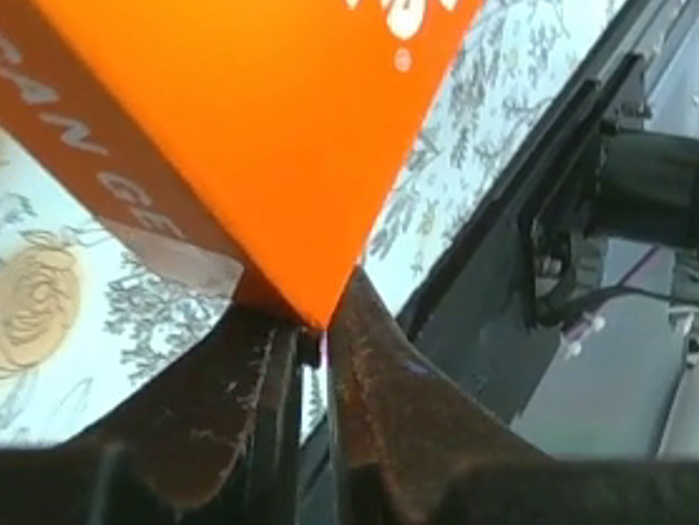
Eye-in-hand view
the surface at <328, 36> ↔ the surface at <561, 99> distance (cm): 42
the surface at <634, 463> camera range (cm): 3
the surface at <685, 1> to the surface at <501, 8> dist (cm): 36
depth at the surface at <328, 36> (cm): 10
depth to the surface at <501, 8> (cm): 40
